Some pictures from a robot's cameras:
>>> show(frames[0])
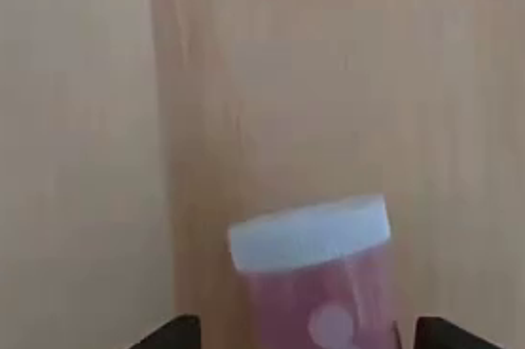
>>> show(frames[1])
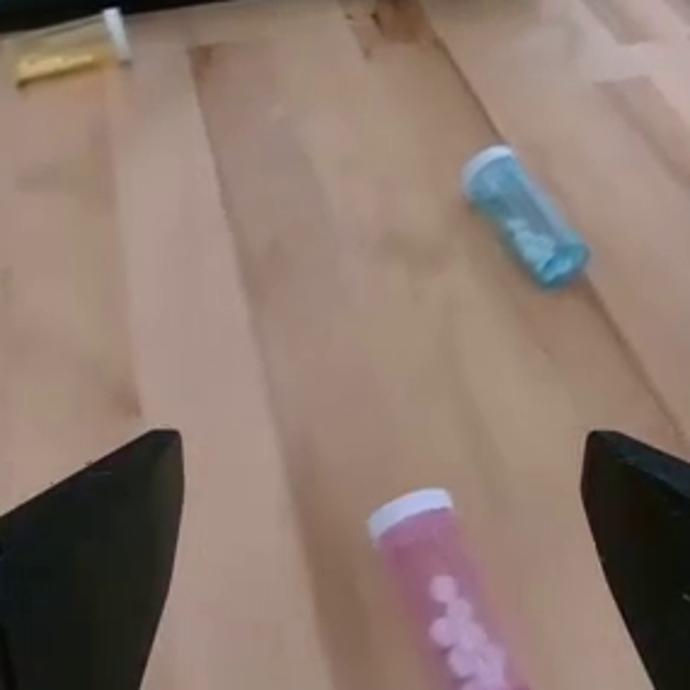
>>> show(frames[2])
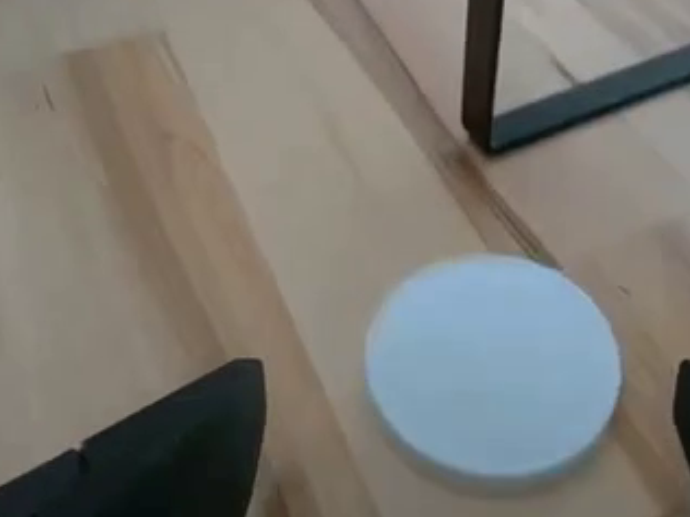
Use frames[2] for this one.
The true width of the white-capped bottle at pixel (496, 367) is 4.6 cm.
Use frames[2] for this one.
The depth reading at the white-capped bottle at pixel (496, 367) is 12.7 cm.
